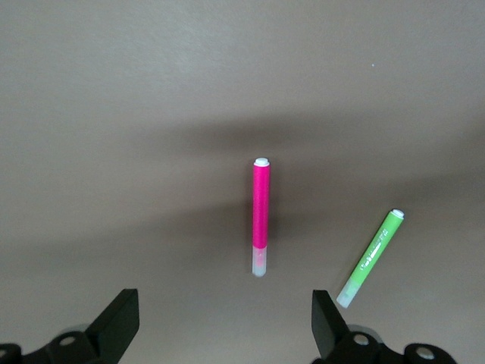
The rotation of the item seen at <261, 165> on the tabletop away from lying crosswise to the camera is 90 deg.
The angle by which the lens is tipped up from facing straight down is 19 deg.
